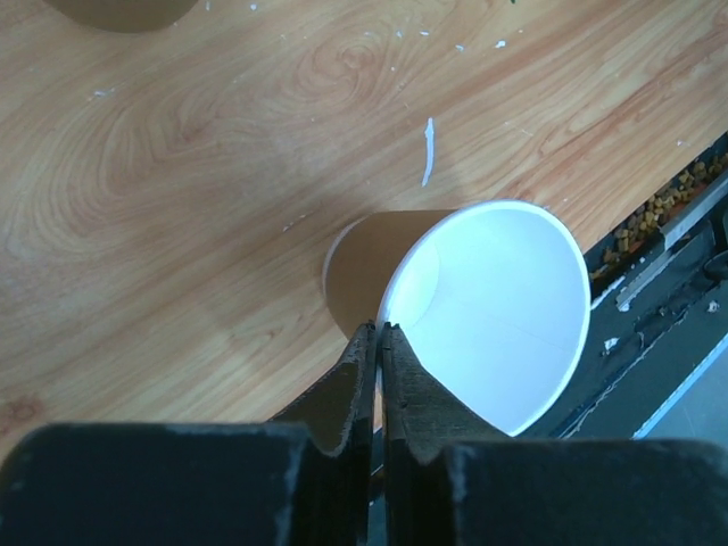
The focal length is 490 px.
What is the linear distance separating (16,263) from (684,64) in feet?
1.285

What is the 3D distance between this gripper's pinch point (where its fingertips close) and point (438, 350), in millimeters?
76

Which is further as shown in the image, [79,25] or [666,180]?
[666,180]

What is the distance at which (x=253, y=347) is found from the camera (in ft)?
0.745

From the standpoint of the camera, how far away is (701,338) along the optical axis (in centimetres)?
37.0

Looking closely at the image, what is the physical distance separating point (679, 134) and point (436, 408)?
340 mm

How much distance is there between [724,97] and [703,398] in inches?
9.27

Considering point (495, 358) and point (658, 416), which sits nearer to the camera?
point (495, 358)

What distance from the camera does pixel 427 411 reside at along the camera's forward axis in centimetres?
8.3

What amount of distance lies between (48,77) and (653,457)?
215mm

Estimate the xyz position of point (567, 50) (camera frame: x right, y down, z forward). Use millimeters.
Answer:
(116, -127, 275)

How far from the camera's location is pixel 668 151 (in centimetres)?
32.6

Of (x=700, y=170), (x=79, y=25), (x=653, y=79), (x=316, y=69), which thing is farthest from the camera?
(x=700, y=170)

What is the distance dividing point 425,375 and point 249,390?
148mm

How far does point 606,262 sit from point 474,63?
0.179m

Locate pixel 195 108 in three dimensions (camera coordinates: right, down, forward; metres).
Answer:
(-0.068, -0.066, 0.201)

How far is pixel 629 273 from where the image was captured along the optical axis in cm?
32.9

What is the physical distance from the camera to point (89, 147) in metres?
0.189

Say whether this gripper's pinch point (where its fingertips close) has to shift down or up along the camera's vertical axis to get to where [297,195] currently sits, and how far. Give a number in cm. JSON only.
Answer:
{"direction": "up", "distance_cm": 5.4}

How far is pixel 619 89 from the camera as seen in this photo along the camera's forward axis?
0.976 feet

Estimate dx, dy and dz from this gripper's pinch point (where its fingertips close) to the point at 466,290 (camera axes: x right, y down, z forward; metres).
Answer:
(0.041, -0.011, 0.070)

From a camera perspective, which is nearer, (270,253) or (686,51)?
(270,253)

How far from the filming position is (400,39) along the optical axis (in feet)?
0.765

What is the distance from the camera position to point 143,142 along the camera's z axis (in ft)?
0.642

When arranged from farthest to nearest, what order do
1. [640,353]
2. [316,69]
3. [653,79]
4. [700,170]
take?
[700,170] → [640,353] → [653,79] → [316,69]

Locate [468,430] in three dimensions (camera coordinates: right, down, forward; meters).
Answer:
(0.016, 0.024, 0.075)

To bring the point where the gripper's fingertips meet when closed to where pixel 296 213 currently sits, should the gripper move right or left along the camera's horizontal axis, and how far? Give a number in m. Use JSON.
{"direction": "left", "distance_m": 0.035}
